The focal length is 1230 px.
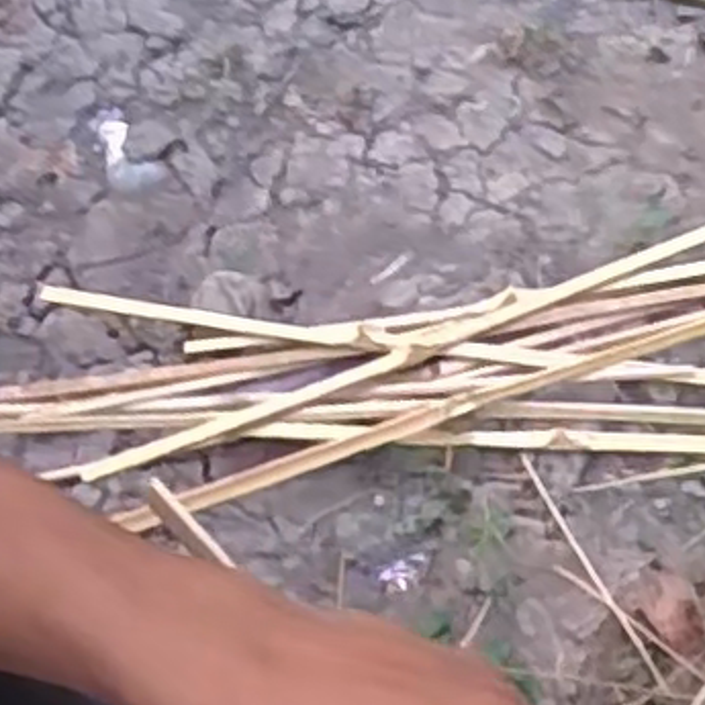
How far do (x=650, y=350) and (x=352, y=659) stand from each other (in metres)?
0.612

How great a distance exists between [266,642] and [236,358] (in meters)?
0.611

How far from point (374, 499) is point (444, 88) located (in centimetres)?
42.6

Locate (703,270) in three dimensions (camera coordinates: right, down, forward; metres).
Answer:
(0.287, -0.067, 0.970)

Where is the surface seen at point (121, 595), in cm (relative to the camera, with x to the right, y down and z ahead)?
(-6.7, 7.3, 38.3)

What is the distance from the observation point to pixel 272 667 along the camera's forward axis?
36.4 cm

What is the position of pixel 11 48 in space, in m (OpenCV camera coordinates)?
(-0.312, -0.285, 1.224)

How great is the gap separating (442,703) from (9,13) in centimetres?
105.0

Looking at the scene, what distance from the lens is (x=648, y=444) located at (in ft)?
2.920

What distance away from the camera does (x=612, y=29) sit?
1.159 metres

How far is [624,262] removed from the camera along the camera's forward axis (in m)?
0.988

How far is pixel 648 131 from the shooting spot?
107.7cm

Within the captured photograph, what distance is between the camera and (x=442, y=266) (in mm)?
1026

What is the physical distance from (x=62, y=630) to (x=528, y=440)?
56.4 centimetres

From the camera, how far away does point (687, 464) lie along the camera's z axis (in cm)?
87.8

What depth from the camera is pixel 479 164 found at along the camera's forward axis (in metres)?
1.085

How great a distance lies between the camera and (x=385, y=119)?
1.127m
